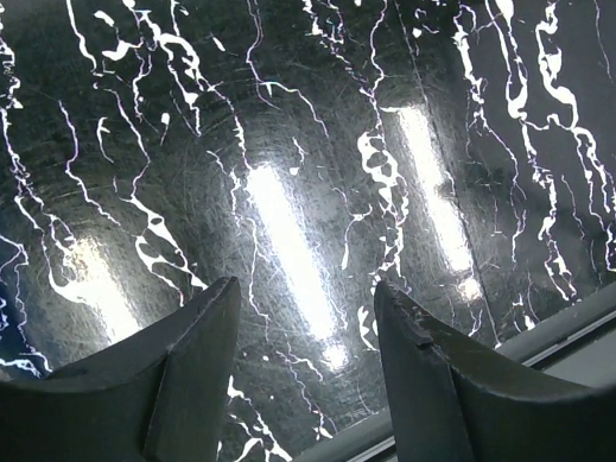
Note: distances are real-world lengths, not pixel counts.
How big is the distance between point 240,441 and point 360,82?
269 mm

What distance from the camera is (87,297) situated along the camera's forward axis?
0.29 meters

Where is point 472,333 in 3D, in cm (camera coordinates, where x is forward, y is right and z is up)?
(37.2, 13.4, -8.3)

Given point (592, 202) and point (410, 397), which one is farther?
point (592, 202)

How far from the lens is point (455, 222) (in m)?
0.36

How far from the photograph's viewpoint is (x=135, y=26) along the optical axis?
0.28 meters

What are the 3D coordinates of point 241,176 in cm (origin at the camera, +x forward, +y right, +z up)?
(31.1, -4.4, 3.7)

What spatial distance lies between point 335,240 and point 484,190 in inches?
5.08

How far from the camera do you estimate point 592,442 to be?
0.135ft

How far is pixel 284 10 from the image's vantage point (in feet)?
1.01

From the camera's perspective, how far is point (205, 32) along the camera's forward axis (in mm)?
296

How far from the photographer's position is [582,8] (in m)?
0.37

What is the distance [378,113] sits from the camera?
13.08 inches

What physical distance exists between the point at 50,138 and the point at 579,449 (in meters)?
0.31

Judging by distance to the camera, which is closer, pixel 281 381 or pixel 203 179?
pixel 203 179

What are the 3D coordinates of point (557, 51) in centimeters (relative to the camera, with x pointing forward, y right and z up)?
(36.7, 20.1, 14.5)

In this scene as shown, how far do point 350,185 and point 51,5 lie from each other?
0.22m

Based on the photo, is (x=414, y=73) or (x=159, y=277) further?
(x=414, y=73)

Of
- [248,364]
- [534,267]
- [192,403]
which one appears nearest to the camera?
[192,403]

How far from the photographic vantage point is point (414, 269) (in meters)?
0.35

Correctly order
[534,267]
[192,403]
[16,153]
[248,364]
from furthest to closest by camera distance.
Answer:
[534,267] > [248,364] > [16,153] > [192,403]

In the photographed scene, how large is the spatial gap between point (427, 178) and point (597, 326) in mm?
220
